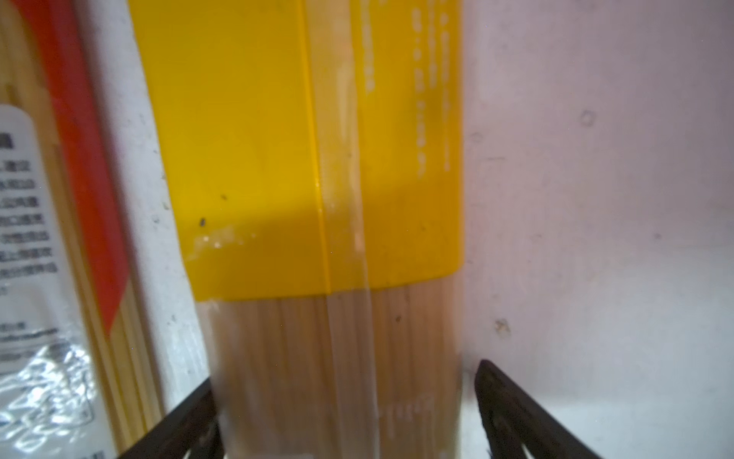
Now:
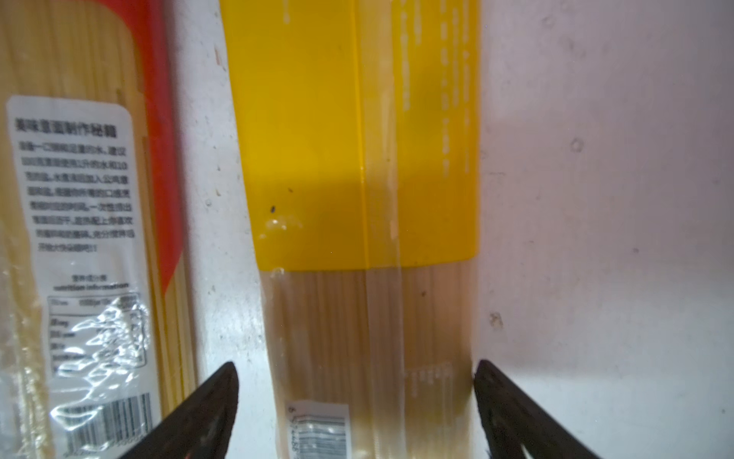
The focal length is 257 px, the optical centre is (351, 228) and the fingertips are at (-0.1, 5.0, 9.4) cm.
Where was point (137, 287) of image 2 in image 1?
[70, 331]
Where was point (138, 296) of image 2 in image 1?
[72, 341]
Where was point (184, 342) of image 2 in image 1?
[144, 384]
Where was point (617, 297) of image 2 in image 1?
[637, 291]
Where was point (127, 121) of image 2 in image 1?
[27, 126]
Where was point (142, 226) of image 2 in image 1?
[67, 256]
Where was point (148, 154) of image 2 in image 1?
[64, 166]
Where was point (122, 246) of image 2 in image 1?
[41, 285]
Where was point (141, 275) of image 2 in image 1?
[73, 316]
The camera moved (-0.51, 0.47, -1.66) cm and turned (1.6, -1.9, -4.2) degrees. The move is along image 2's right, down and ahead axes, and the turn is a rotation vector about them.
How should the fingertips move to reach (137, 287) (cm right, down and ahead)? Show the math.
Match in image 1: (70, 331)
Lens distortion: small
With the camera's turn undone = (70, 331) rotated by (-1.6, 1.9, 4.2) degrees = (79, 315)
Disparity in x = 79 - 137 = -58 px
Pixels from centre = 79 - 351 = -272 px
Depth = (focal length * move right - pixels from centre * move ahead) / disparity = (257 * (-0.51) - (-272) * (-1.66)) / (-58) = (-131.07 - 451.52) / (-58) = -582.59 / (-58) = 10.0 cm
Right of the camera = (x - centre x) * depth / focal length = (137 - 351) * 10.0 / 257 = -8.3 cm
Down from the camera = (y - centre y) * depth / focal length = (287 - 228) * 10.0 / 257 = 2.3 cm
From the fingertips = (right, down, depth) - fingertips = (-8.3, 2.3, 10.0) - (-0.1, 5.0, 9.4) = (-8.2, -2.7, 0.6) cm
Between the fingers? no
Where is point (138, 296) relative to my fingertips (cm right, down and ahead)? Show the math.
Match in image 1: (72, 341)
Lens distortion: small
With the camera's turn undone = (72, 341) rotated by (-1.6, 1.9, 4.2) degrees = (79, 325)
Disparity in x = 79 - 138 = -59 px
Pixels from centre = 79 - 351 = -272 px
Depth = (focal length * move right - pixels from centre * move ahead) / disparity = (257 * (-0.51) - (-272) * (-1.66)) / (-59) = (-131.07 - 451.52) / (-59) = -582.59 / (-59) = 9.9 cm
Right of the camera: about -8.2 cm
Down from the camera: about 2.4 cm
From the fingertips = (right, down, depth) - fingertips = (-8.2, 2.4, 9.9) - (-0.1, 5.0, 9.4) = (-8.1, -2.6, 0.5) cm
Between the fingers? no
